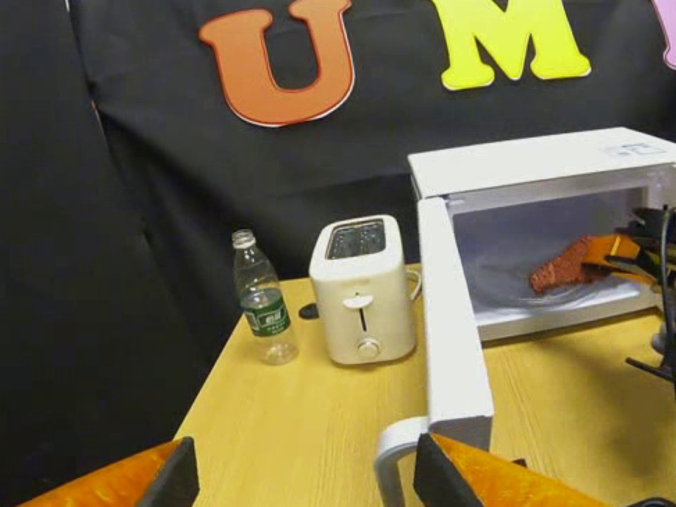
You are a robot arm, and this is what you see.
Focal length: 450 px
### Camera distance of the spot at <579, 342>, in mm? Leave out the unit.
509

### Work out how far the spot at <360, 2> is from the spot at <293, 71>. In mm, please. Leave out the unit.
211

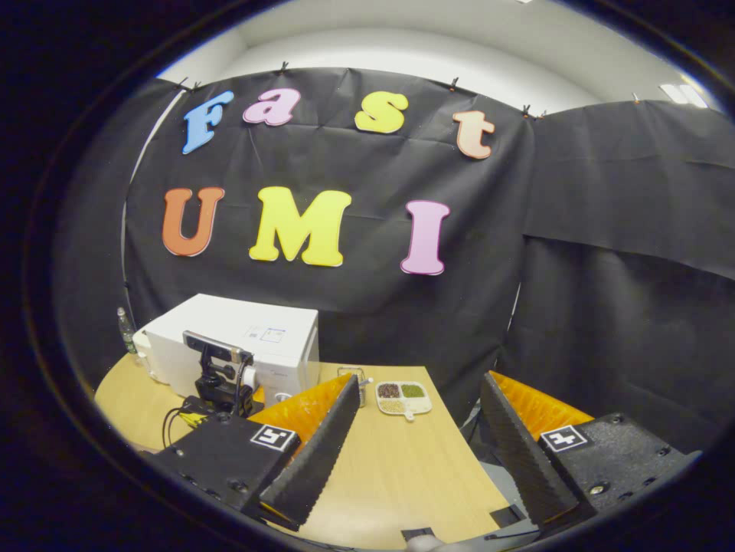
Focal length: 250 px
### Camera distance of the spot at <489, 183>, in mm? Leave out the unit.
827

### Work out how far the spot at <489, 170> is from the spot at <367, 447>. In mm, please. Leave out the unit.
1127

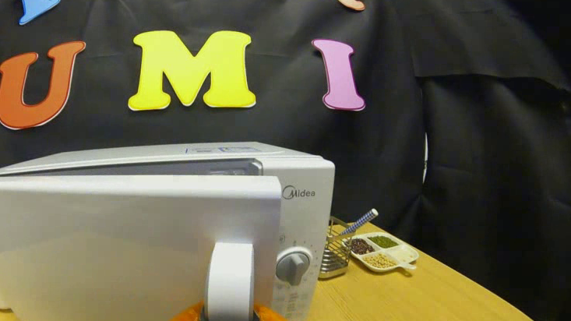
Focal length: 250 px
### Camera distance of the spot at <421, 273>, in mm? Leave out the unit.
392

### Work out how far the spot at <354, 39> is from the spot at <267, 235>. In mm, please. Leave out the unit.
914

